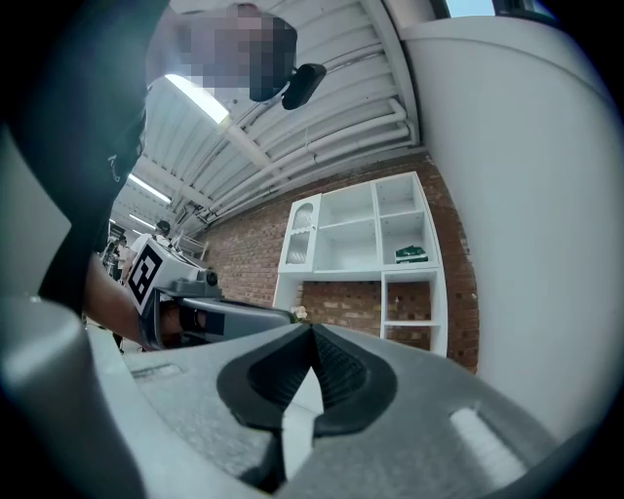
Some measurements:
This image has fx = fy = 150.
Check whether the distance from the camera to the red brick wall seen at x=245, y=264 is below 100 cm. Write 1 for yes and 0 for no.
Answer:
0
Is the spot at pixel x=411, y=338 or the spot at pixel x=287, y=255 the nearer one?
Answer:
It's the spot at pixel x=411, y=338.
